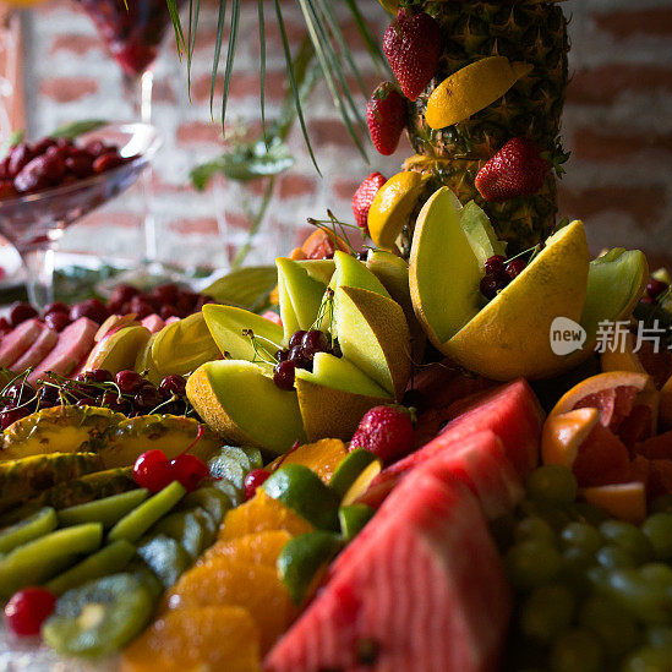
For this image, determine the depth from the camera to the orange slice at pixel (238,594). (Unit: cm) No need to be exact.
The depth of the orange slice at pixel (238,594) is 57 cm.
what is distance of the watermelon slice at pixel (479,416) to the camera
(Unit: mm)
The estimated depth of the watermelon slice at pixel (479,416) from the camera is 651 mm.
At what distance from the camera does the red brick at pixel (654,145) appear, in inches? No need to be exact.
The distance from the camera to the red brick at pixel (654,145) is 51 in.
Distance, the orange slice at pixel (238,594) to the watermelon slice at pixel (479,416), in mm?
The orange slice at pixel (238,594) and the watermelon slice at pixel (479,416) sit about 170 mm from each other.
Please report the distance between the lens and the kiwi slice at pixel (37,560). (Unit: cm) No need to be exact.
The estimated depth of the kiwi slice at pixel (37,560) from the camera is 60 cm.
